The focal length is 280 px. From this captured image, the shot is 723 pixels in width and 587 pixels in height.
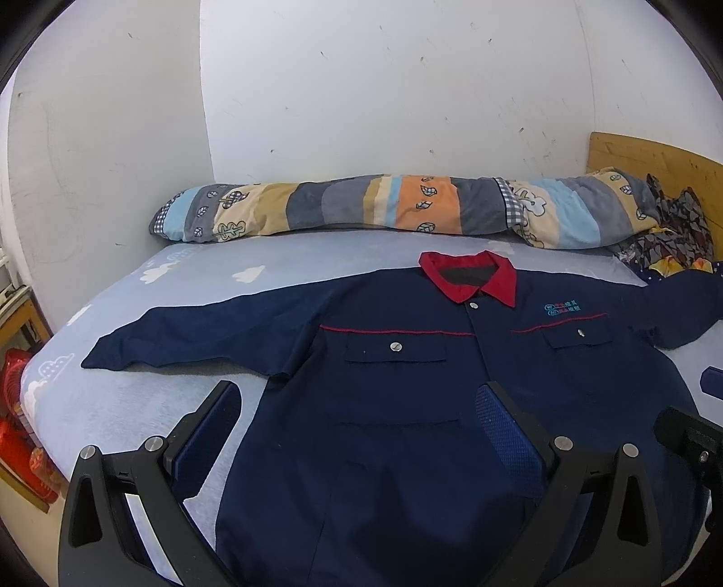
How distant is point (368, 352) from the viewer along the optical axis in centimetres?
32.8

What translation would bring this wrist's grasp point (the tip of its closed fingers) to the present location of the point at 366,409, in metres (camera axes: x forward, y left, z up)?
(0.134, -0.007, -0.073)

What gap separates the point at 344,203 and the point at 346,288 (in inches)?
14.08

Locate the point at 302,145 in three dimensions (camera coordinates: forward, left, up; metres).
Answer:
(1.119, 0.263, 0.719)

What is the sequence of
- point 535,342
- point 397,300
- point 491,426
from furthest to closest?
1. point 397,300
2. point 535,342
3. point 491,426

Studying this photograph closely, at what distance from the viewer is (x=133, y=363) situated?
1.112 feet

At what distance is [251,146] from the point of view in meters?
1.139

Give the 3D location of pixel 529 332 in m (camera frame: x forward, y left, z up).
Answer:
(0.331, -0.233, -0.042)

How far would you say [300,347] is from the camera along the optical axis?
334 mm

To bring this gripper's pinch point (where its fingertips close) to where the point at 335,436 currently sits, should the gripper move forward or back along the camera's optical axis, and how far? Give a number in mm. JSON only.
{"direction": "forward", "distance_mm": 113}

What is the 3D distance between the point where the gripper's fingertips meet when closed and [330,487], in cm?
14.3

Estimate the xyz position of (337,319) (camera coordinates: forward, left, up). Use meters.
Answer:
(0.391, 0.031, -0.024)

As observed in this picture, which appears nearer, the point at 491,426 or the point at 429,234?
the point at 491,426

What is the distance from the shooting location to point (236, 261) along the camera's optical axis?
666 mm

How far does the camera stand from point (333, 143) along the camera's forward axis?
3.614 feet

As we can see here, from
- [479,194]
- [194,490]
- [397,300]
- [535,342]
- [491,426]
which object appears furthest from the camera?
[479,194]

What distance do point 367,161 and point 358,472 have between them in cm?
120.4

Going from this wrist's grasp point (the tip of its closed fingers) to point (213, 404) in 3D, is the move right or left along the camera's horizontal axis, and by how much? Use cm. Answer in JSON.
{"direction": "left", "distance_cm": 5.2}

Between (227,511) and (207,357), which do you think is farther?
(207,357)

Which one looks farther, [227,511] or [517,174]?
[517,174]

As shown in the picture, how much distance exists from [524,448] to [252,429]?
254 millimetres

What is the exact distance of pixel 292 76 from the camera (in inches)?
36.42

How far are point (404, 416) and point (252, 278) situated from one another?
0.448 meters

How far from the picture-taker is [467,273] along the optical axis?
18.85 inches

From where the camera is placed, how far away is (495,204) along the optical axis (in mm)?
603

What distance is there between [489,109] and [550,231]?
2.410 ft

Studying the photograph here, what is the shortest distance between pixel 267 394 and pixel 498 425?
26.1 centimetres
